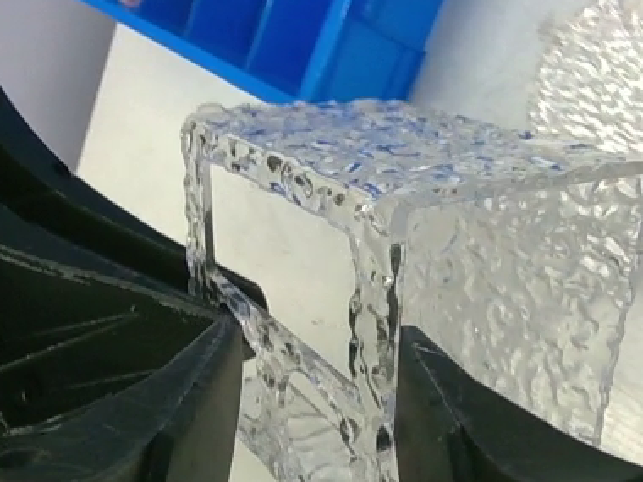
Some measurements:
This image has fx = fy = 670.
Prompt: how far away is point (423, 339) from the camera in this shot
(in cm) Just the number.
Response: 13.1

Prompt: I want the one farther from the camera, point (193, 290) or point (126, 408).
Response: point (193, 290)

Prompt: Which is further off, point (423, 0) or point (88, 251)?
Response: point (423, 0)

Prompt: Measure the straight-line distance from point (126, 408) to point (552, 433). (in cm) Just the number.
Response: 5.7

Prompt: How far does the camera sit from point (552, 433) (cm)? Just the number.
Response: 8.4

